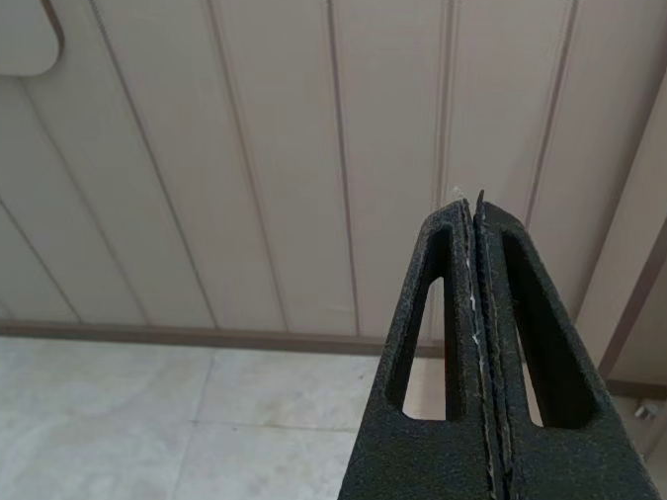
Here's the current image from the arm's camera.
depth from camera for the surface at [319, 290]
Use inches. Answer in a sentence. Answer: The surface at [319, 290] sits about 39.6 inches away.
depth from camera for the tiled floor at pixel [28, 456]
Use inches. Answer in a sentence. Answer: The tiled floor at pixel [28, 456] sits about 42.7 inches away.
depth from camera for the surface at [177, 125]
Use inches. Answer in a sentence. Answer: The surface at [177, 125] sits about 31.2 inches away.
depth from camera for the surface at [135, 421]
Use inches. Answer in a sentence. Answer: The surface at [135, 421] sits about 43.0 inches away.
depth from camera for the surface at [231, 182]
Use inches. Answer in a sentence. Answer: The surface at [231, 182] sits about 33.6 inches away.
